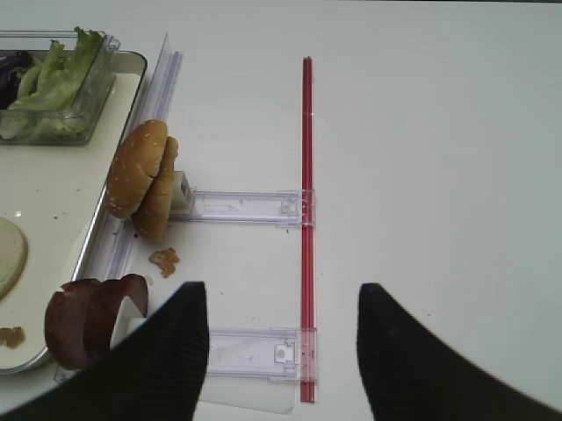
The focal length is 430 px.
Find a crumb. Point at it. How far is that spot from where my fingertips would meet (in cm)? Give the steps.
Where the fingertips would meet: pixel (282, 315), depth ≈ 11.9 cm
Crumb: pixel (164, 259), depth ≈ 37.0 cm
Forward = object depth - fingertip depth = 37.0 - 11.9 = 25.1 cm
Right of the fingertips ≈ -10.2 cm
Down from the fingertips ≈ 2.0 cm
Distance = √(forward² + right² + down²) = √(25.1² + (-10.2)² + 2.0²) = 27.2 cm
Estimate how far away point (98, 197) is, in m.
0.409
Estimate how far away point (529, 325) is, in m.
0.338
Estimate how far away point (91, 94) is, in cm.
45.4
